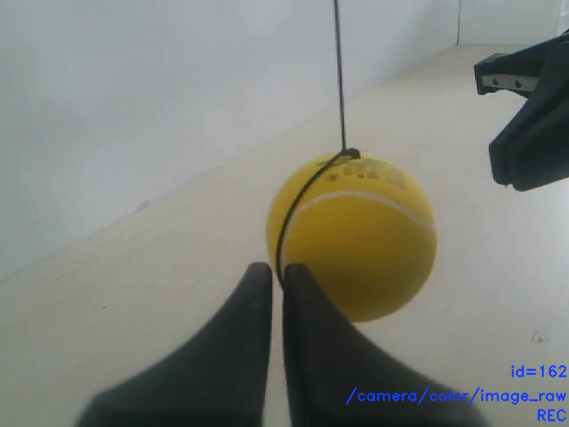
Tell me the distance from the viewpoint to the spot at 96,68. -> Approximately 0.519 m
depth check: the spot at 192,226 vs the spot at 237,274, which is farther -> The spot at 192,226
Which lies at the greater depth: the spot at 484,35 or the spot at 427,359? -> The spot at 484,35
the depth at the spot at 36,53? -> Approximately 0.468 m
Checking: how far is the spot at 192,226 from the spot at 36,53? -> Approximately 0.256 m
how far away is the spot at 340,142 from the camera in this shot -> Approximately 0.717 m
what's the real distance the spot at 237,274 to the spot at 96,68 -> Approximately 0.294 m
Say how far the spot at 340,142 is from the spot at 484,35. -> Approximately 0.619 m
